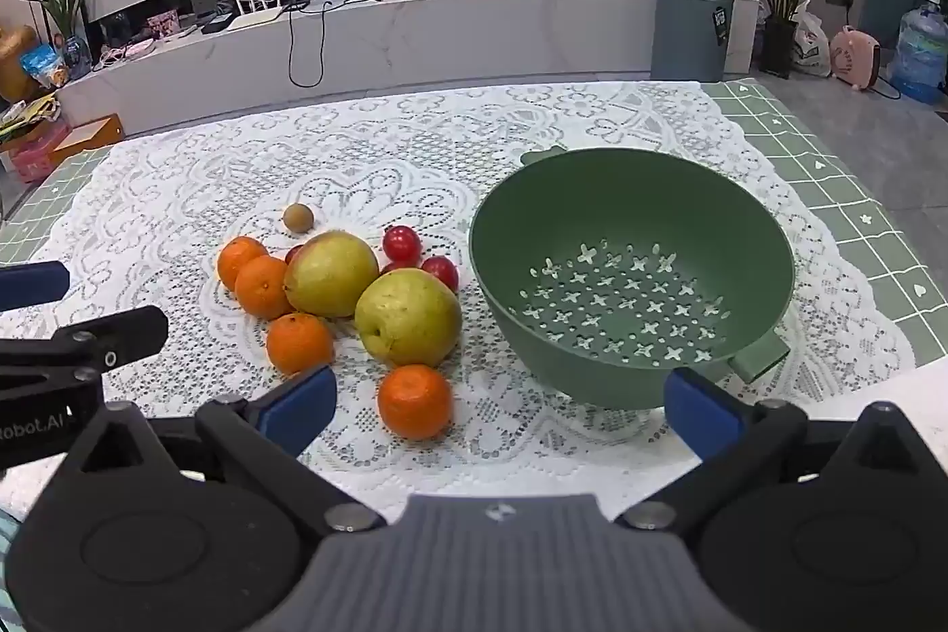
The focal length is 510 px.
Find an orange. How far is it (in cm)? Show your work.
Pixel: (413, 394)
Edges: (411, 365), (418, 439)
Size in pixels = sqrt((418 - 411)^2 + (439 - 365)^2) = 74 px
Real size ≈ 4.3 cm
Distance = focal length * real size / size in pixels = 510 * 4.3 / 74 = 29.6 cm
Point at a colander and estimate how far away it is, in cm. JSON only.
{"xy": [620, 265], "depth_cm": 38.9}
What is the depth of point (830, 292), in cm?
35.2
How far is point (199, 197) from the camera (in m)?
0.50
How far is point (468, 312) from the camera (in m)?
0.36
